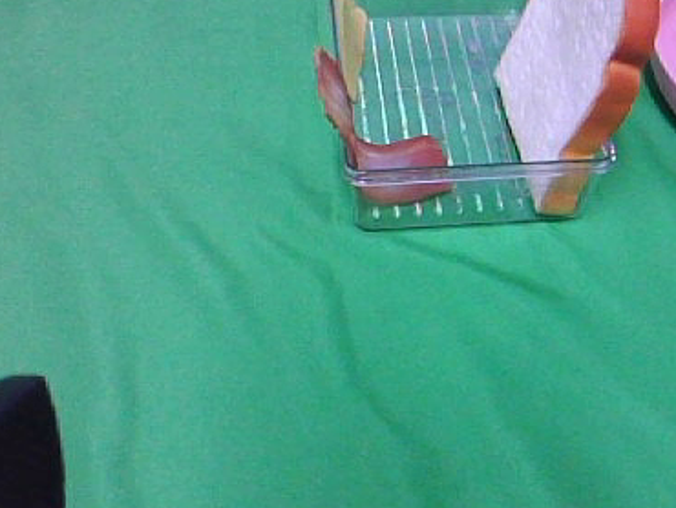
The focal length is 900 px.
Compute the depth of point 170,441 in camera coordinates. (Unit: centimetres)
About 39.6 centimetres.
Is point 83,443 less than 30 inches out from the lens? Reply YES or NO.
YES
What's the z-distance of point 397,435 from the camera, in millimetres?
Its depth is about 395 millimetres.
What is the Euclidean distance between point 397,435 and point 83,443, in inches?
Straight line: 5.2 inches.
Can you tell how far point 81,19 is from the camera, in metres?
Depth: 0.562 metres.
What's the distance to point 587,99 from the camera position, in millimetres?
I'd estimate 409 millimetres.
